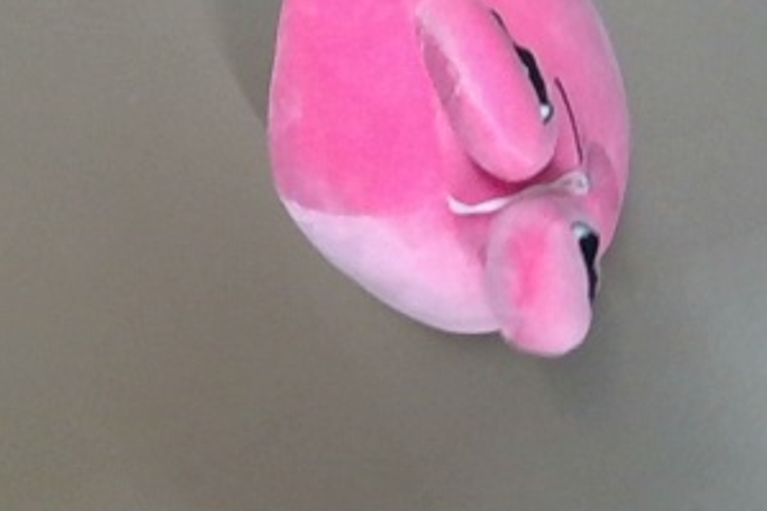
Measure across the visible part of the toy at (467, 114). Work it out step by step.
Actual span ~ 14.7 cm
Opposite edges: (275, 64), (627, 157)
Apparent span = sqrt((627 - 275)**2 + (157 - 64)**2) = 364 px
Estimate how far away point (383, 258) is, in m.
0.384
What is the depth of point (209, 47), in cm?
48.8
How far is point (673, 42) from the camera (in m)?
0.450
